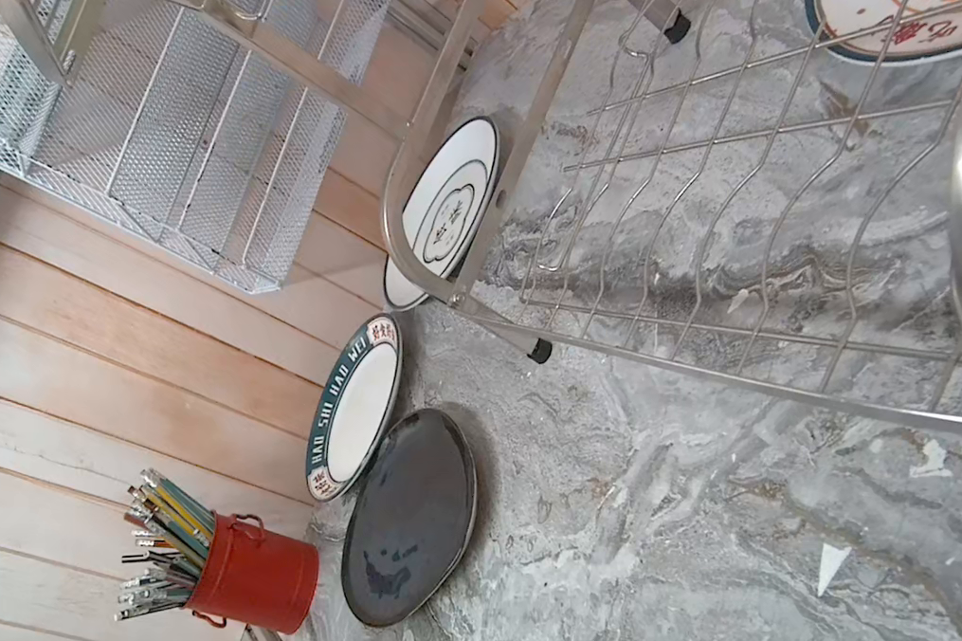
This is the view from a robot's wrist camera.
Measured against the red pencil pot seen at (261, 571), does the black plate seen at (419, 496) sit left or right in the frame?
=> Right
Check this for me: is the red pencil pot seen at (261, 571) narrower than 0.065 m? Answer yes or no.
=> No
